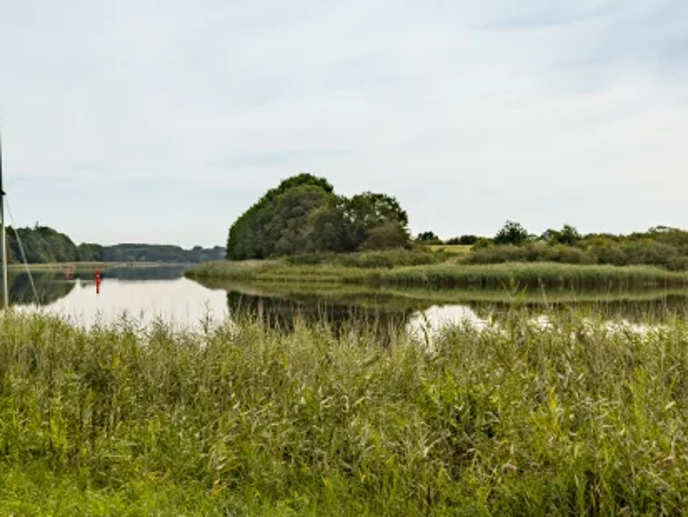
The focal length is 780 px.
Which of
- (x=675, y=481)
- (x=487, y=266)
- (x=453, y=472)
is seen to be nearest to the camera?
(x=675, y=481)

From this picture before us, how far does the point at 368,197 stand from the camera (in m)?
69.8

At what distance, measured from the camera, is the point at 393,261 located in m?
58.2

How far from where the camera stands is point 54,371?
373 inches

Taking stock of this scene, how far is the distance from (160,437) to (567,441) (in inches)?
160

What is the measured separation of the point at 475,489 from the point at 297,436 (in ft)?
7.37

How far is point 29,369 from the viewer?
9.55 meters

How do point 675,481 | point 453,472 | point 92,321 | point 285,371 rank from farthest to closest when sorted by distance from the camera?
point 92,321 → point 285,371 → point 453,472 → point 675,481

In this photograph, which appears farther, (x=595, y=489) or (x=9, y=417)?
(x=9, y=417)

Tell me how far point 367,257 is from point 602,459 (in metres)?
52.6

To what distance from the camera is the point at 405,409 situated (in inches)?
334

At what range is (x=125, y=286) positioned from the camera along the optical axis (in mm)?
52493

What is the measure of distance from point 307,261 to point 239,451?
58.6 metres

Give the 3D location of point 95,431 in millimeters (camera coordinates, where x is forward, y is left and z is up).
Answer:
(8343, 2768, -1925)

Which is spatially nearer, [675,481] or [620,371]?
[675,481]

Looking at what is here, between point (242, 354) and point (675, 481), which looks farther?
point (242, 354)

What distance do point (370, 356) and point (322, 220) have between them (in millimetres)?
59205

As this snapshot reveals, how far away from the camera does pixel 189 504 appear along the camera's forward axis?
6.61 meters

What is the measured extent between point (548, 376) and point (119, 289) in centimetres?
3868

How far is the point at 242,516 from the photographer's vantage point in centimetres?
614

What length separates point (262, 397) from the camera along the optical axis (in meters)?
9.17

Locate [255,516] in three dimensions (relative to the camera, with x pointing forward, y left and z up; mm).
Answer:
(6108, 714, -2043)

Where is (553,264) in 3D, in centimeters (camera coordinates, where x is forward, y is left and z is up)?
(4792, -1206, -38)
